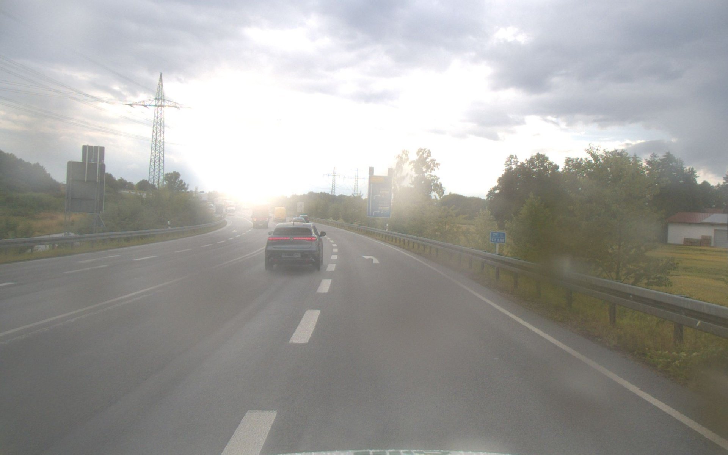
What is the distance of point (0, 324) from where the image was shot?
941 centimetres

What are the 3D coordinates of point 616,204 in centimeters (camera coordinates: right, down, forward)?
(991, -76, 2459)

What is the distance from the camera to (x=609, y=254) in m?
23.6

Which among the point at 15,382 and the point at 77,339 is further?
the point at 77,339

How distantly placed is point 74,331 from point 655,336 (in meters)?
8.01

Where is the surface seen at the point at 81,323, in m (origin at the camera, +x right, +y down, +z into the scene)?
(-4.43, 1.46, 9.40)

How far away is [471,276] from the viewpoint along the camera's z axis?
18361 millimetres

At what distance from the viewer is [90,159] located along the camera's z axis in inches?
1394

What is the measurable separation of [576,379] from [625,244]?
20.5 m

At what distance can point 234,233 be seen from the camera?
59.3 ft

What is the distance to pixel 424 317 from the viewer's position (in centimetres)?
1010

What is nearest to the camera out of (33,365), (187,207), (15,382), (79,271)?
(15,382)

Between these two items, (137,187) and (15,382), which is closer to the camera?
(15,382)

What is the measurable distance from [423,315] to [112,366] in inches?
210

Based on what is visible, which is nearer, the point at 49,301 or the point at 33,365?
the point at 33,365

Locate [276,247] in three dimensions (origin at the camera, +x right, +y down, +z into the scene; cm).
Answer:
(-281, 68, 1844)

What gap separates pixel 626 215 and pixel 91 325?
21.1m

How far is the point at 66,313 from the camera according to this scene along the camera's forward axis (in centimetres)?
1038

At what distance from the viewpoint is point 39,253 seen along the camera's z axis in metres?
26.4

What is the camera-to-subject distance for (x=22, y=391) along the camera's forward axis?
5559mm

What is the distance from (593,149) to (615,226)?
3.27 metres

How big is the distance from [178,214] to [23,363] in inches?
2493

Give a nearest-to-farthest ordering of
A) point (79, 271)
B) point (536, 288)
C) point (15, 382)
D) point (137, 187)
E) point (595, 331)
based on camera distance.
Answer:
point (15, 382)
point (595, 331)
point (536, 288)
point (79, 271)
point (137, 187)
